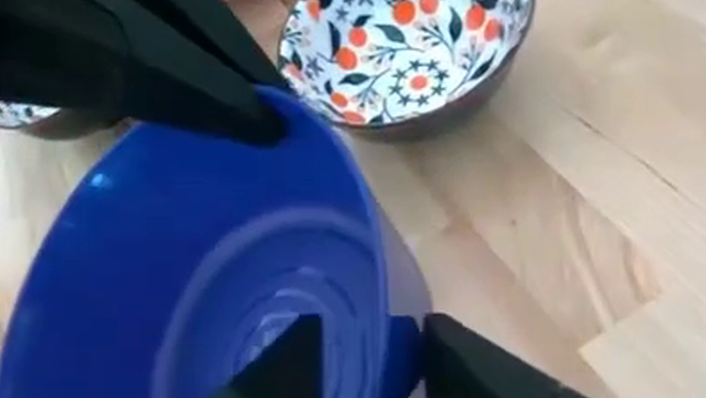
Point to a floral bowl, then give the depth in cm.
(413, 24), 32.5 cm
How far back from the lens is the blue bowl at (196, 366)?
16.6 cm
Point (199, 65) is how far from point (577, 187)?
19.8 cm
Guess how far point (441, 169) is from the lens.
29.6 cm
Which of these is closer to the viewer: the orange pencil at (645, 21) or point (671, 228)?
not in frame
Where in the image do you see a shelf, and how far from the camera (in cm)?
can't see any shelf
